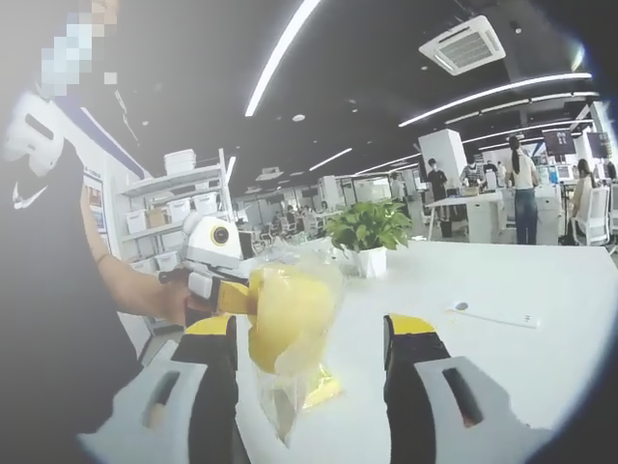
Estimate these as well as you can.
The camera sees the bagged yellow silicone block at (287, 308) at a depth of 0.11 metres.
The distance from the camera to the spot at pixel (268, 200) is 5.80 metres.
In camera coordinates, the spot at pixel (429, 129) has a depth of 4.30 metres.
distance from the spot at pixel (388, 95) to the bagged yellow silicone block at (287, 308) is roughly 3.80 metres
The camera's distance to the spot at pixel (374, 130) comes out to 4.33 metres.
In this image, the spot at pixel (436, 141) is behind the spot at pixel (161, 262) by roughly 2.33 metres.
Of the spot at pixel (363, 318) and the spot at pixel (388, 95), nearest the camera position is the spot at pixel (363, 318).
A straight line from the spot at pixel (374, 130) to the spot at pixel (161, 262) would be 4.92 metres long.
